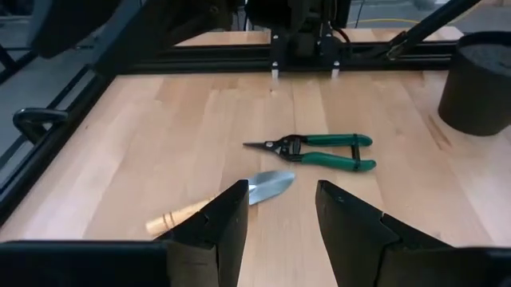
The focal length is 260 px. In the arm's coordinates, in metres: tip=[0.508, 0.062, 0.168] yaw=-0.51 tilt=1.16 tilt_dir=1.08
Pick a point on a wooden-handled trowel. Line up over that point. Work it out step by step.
Wooden-handled trowel: pixel (268, 183)
Spot straight below the gripper: below the picture
Offset right in the picture: about -0.005 m
Offset up in the picture: about 0.126 m
Picture right, in the arm's axes = (cos(yaw), sin(yaw)) = (cos(-0.51), sin(-0.51)) = (0.873, -0.488)
Picture up, in the arm's axes = (-sin(yaw), cos(yaw)) = (0.488, 0.873)
Move = offset right * picture right + offset up * picture up = -0.005 * (0.873, -0.488) + 0.126 * (0.488, 0.873) = (0.057, 0.112) m
New position = tip + move = (0.508, 0.062) + (0.057, 0.112) = (0.565, 0.174) m
Length of the move = sqrt(0.057^2 + 0.112^2) = 0.126 m
Lined up before moving (within 0.02 m)? 0.126 >= 0.02, so no
